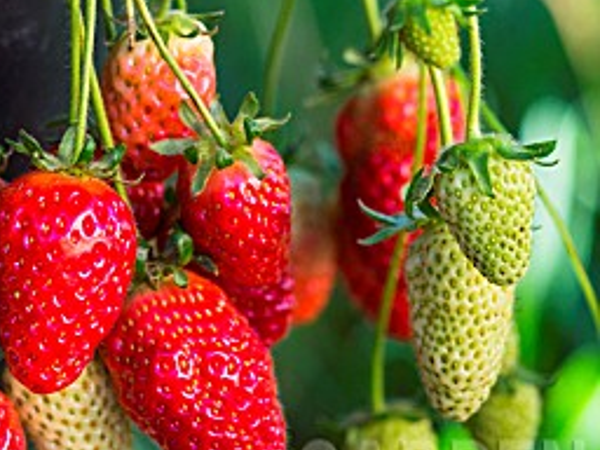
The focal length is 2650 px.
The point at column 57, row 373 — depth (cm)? 54.0 centimetres.
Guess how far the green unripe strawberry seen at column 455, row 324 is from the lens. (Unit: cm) 56.0 centimetres.
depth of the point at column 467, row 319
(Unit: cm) 56.1 centimetres.
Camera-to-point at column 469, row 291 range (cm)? 55.9 centimetres.
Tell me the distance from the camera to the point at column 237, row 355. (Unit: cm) 56.3 centimetres.
